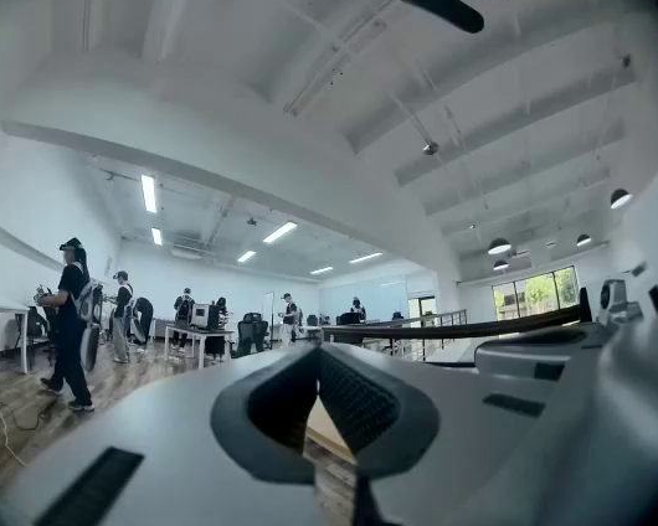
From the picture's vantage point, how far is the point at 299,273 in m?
6.252

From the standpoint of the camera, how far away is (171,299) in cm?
432.8

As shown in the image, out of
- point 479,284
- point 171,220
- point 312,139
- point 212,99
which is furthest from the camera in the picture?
point 479,284

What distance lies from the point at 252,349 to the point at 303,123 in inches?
134.15

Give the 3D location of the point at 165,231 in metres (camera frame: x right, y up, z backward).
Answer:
(-4.911, 0.897, -4.402)

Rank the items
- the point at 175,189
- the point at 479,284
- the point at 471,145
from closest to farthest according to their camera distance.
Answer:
the point at 471,145 < the point at 175,189 < the point at 479,284

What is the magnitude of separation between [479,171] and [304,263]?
553.7 centimetres

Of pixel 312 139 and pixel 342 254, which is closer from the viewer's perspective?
pixel 312 139

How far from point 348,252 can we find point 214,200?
13.691 ft

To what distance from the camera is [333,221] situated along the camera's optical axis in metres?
2.142

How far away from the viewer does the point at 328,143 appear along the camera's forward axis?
2291 mm

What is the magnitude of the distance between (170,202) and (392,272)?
6.272m

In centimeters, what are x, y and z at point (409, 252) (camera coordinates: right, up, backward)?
(152.2, 18.8, -343.0)

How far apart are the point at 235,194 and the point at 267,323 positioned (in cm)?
223.2

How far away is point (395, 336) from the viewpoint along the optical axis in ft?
4.253

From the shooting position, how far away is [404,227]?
346.4 centimetres

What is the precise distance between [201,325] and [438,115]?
530.4 centimetres

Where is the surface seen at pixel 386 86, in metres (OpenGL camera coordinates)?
(0.782, 2.212, -1.751)

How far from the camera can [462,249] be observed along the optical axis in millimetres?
5787

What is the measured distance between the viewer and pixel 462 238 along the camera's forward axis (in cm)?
549.0

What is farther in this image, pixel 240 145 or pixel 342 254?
pixel 342 254

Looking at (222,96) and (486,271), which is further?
(486,271)

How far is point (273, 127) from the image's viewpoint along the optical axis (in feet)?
5.569
